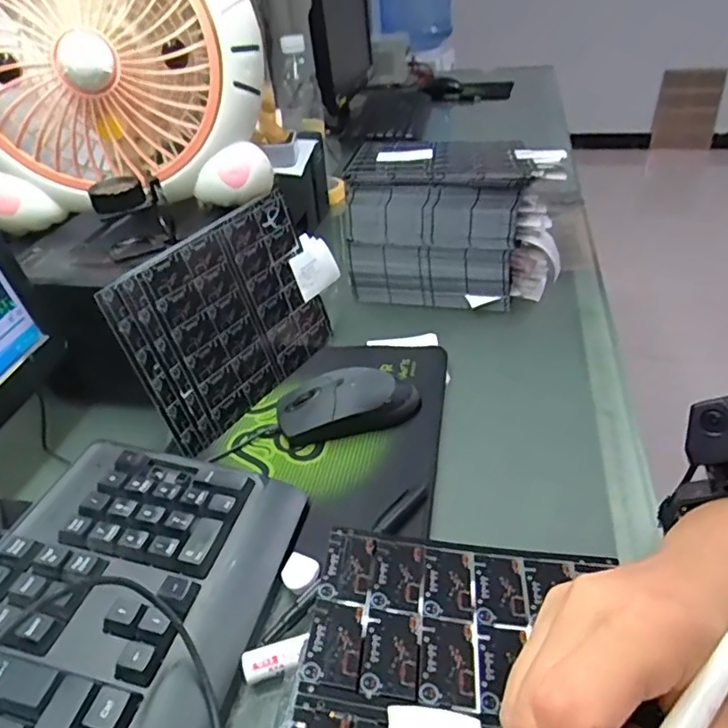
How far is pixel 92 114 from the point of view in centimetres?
45.5

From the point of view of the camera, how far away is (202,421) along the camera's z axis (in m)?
0.447

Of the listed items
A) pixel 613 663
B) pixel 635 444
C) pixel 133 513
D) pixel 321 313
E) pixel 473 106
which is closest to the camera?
pixel 613 663

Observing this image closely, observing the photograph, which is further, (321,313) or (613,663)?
(321,313)

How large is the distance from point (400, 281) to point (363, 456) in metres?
0.246

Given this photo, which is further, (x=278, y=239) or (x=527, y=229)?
(x=527, y=229)

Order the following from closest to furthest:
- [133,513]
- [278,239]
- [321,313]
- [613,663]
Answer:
[613,663]
[133,513]
[278,239]
[321,313]

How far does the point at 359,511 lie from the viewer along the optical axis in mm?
385

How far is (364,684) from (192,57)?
1.510 feet

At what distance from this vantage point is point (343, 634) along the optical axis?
24.8cm

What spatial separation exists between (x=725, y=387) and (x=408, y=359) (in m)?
1.907

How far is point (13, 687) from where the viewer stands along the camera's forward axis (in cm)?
27.1

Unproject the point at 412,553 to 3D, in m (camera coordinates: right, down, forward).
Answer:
(0.024, 0.094, 0.286)

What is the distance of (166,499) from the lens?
0.363 m

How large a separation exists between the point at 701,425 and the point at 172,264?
13.72 inches

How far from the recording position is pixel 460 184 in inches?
21.58

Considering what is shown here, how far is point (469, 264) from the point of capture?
0.590 metres

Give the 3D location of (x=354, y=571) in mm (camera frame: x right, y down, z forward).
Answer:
(-4, 99, 274)

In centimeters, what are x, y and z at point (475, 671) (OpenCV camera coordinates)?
(4.7, 12.9, 24.1)

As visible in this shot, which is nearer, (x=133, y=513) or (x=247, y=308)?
(x=133, y=513)

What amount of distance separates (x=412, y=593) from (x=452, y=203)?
0.401 meters

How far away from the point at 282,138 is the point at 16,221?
284 mm

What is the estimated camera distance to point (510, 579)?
0.277m
